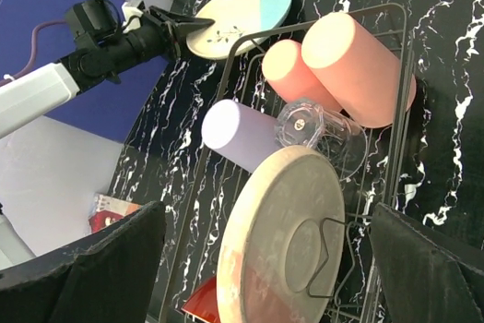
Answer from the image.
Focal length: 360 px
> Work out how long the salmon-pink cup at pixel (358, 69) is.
12.7 centimeters.
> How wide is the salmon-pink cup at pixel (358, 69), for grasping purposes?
6.9 centimeters.
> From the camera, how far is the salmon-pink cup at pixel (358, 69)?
34.8 centimeters.
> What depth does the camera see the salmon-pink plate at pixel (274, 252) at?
30.1 centimeters.
